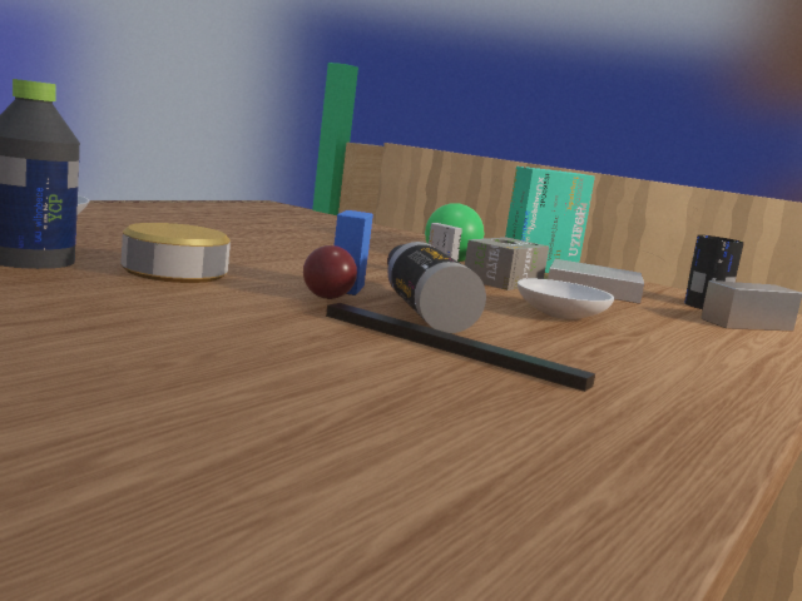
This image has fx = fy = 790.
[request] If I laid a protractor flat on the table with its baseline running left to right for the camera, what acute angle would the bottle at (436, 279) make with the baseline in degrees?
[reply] 76 deg
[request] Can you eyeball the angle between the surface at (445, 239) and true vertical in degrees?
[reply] 0 deg
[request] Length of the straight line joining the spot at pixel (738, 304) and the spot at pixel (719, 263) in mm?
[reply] 84 mm
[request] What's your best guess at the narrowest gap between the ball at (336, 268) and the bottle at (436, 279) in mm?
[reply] 30 mm
